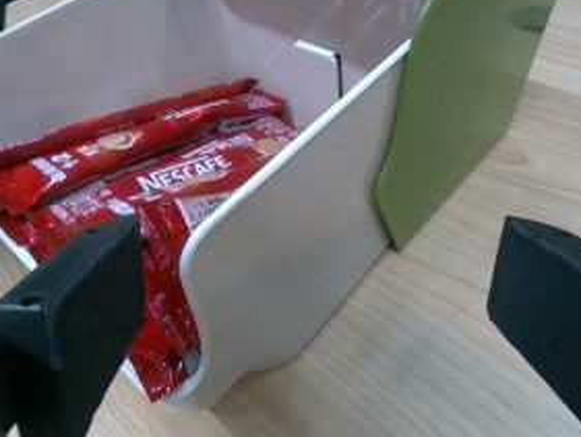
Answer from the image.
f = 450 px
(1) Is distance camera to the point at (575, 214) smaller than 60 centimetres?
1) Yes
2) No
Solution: 1
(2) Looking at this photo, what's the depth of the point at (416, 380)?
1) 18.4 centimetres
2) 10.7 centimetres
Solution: 1
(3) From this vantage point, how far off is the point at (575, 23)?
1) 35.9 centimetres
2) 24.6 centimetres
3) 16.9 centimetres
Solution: 1
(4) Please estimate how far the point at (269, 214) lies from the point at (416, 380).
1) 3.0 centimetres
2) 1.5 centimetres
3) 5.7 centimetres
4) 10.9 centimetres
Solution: 4
